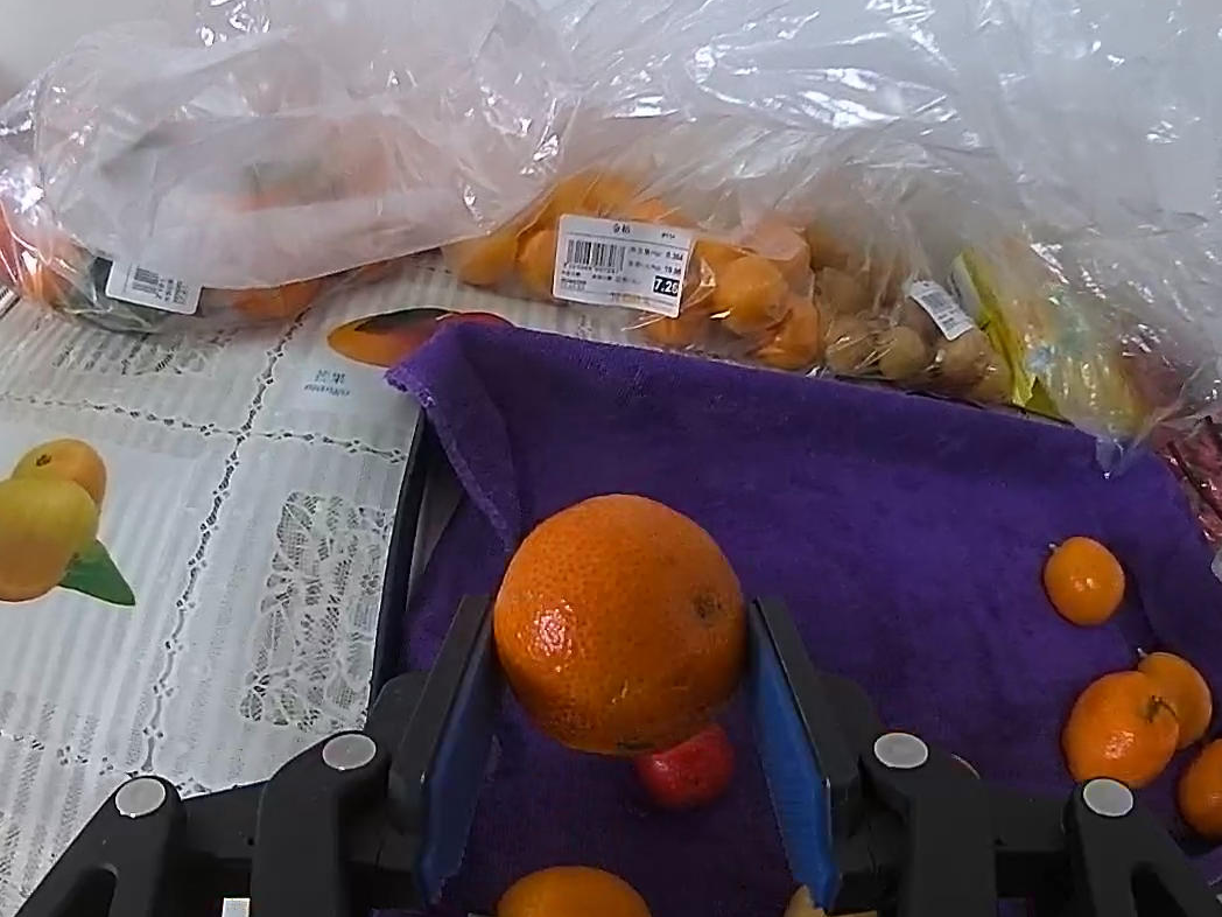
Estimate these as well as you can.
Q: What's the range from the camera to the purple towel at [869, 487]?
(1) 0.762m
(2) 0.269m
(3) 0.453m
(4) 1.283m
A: 2
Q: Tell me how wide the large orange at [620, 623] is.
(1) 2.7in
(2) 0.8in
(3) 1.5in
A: 3
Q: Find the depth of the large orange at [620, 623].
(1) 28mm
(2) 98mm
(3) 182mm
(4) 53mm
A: 2
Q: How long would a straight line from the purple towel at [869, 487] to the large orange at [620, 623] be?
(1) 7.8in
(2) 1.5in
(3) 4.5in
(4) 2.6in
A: 1
